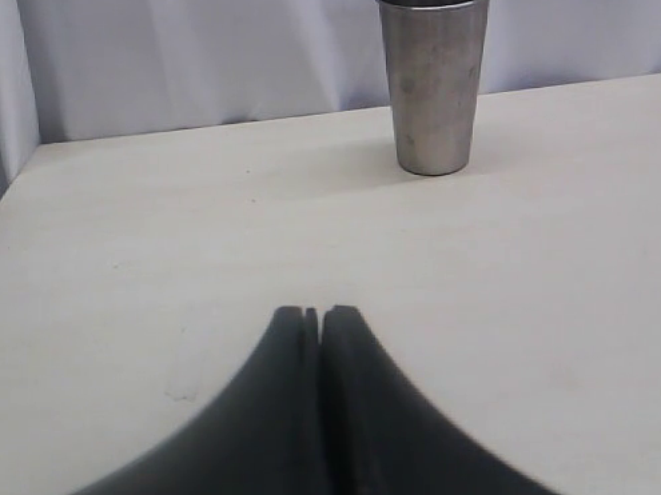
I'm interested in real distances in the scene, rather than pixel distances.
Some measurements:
Question: How far are the point at (401, 58) and the point at (254, 334) from each other?
Answer: ~237 mm

Question: What is the distance between the point at (397, 218) and the point at (247, 251), measured point to point?
Answer: roughly 116 mm

Question: distance from camera to the point at (247, 251)?
Answer: It's 484 mm away.

Question: Where along the depth axis is the point at (397, 218), counting from the camera?
Answer: Maybe 501 mm.

Question: The point at (401, 58) and the point at (254, 334): which is further from the camera?
Answer: It would be the point at (401, 58).

